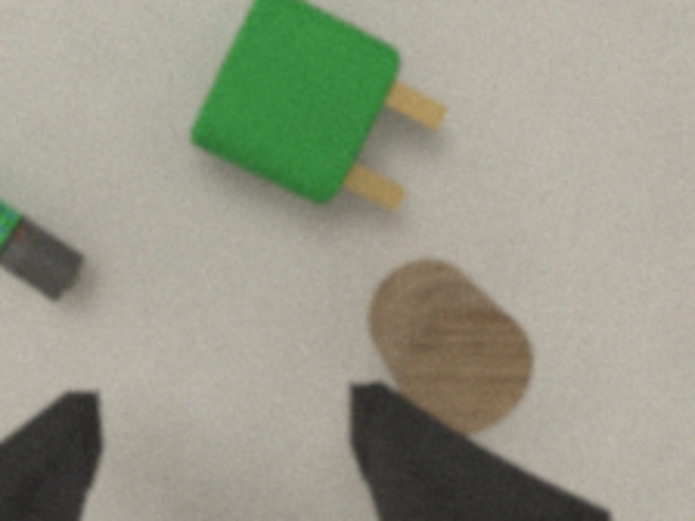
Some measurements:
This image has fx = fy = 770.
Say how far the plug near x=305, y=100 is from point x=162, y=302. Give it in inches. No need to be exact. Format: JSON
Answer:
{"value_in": 3}
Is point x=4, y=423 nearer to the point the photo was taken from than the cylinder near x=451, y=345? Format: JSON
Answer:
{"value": false}
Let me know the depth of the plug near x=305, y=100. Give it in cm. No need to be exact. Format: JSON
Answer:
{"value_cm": 16}
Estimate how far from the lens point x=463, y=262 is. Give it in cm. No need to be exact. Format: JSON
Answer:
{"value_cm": 21}
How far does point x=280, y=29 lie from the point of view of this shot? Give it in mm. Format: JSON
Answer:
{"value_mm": 160}
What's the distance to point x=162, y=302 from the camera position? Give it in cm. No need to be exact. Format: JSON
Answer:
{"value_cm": 20}
